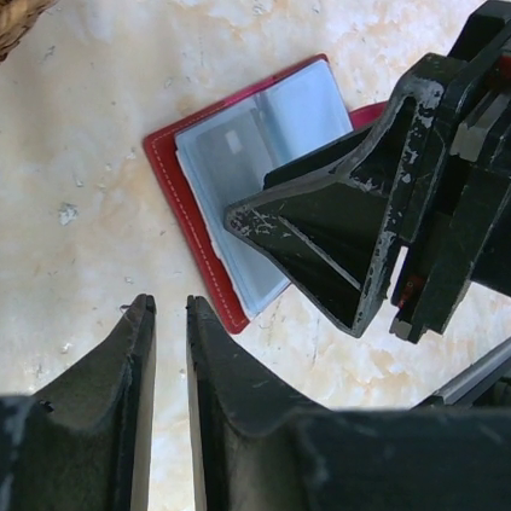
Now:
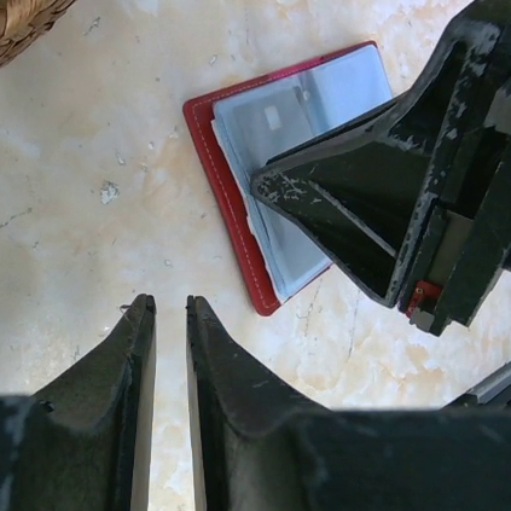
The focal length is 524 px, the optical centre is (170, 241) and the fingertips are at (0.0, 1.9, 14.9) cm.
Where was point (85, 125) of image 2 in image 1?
[42, 149]
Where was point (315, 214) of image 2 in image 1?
[286, 248]
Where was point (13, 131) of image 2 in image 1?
out of view
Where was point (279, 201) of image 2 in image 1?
[251, 235]
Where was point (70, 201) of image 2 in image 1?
[29, 223]
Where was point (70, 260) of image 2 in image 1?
[30, 280]
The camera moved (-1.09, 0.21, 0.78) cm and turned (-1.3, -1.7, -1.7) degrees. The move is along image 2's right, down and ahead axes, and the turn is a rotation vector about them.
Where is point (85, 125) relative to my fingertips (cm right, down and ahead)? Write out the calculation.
In image 1: (42, 149)
Lens distortion: small
Without the rotation = (42, 149) rotated by (1.3, 1.7, 1.7) degrees = (61, 134)
Disparity in x = 61 - 85 = -24 px
Pixels from centre = 61 - 170 = -109 px
Depth = (focal length * move right - pixels from centre * move ahead) / disparity = (524 * (-1.09) - (-109) * 0.78) / (-24) = (-571.16 - (-85.02)) / (-24) = -486.14 / (-24) = 20.3 cm
Right of the camera = (x - centre x) * depth / focal length = (85 - 170) * 20.3 / 524 = -3.3 cm
Down from the camera = (y - centre y) * depth / focal length = (125 - 241) * 20.3 / 524 = -4.5 cm
From the fingertips = (right, down, depth) - fingertips = (-3.3, -4.5, 20.3) - (0.0, 1.9, 14.9) = (-3.3, -6.4, 5.4) cm
Between the fingers? no
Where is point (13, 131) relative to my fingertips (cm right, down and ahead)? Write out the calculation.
In image 1: out of view, so can't triangulate
Depth by eye: about 18.0 cm
Right of the camera = (x - centre x) * depth / focal length = (13 - 170) * 18.0 / 524 = -5.4 cm
Down from the camera = (y - centre y) * depth / focal length = (131 - 241) * 18.0 / 524 = -3.8 cm
From the fingertips = (right, down, depth) - fingertips = (-5.4, -3.8, 18.0) - (0.0, 1.9, 14.9) = (-5.4, -5.7, 3.1) cm
Between the fingers? no
